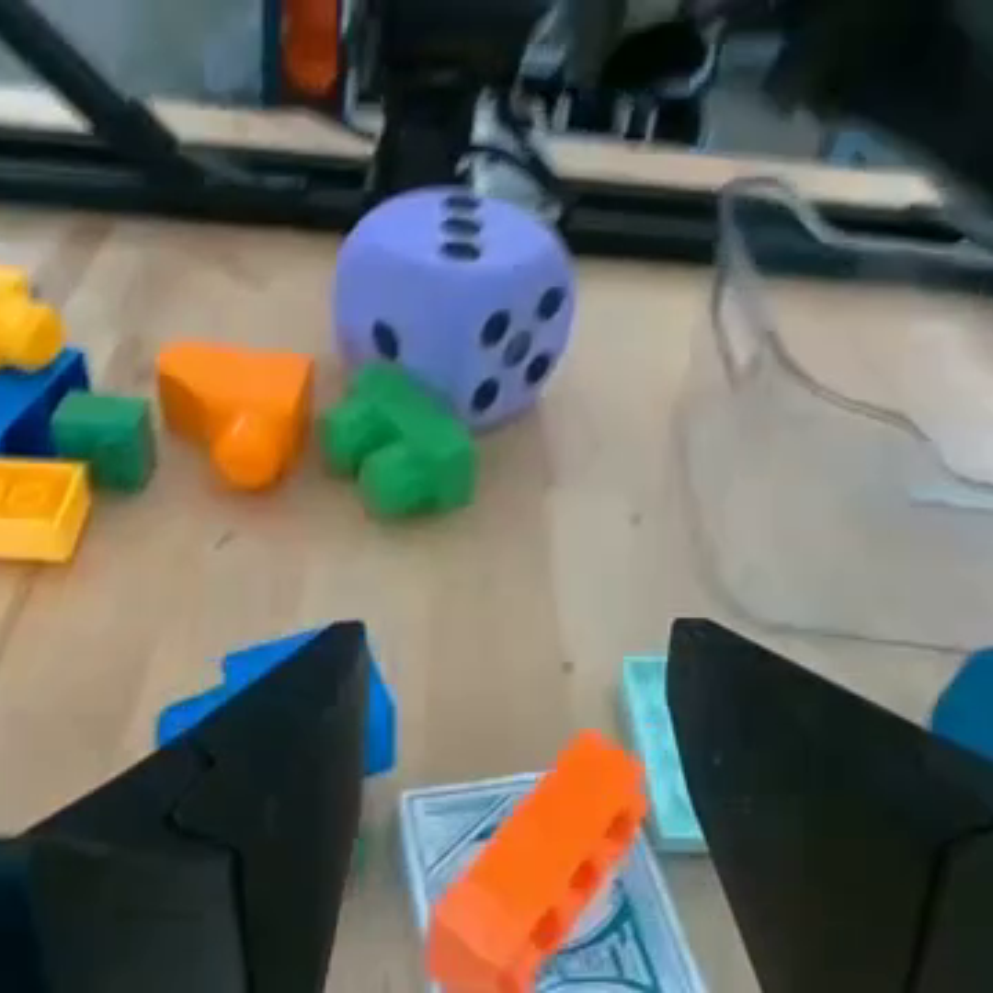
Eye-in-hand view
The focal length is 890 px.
If sunlight bounced off a mirror at the orange brick at (508, 911) and landed on the green brick at (103, 428), which way in the frame would the reflected light travel, right or left?
A: right
B: left
B
When handing tools across in bottom-to-top image order, which of the purple die at (453, 279) or the orange brick at (508, 911) passes over first?
A: the orange brick
B: the purple die
A
Reading the photo right to left like a line of Arabic text, do you come to the green brick at (103, 428) after or before the photo's centre?
A: after
B: before
A
Trimming the image upward from its lower edge, which of the orange brick at (508, 911) or the green brick at (103, 428) is the last to be trimmed off?
A: the orange brick
B: the green brick
B
If a cord tied at the lens exactly reached the orange brick at (508, 911), would it be too short for the green brick at (103, 428)?
A: yes
B: no
A
Leaving out the nearer of the purple die at (453, 279) and the orange brick at (508, 911) to the camera, is the orange brick at (508, 911) the one left?
A: yes
B: no
B
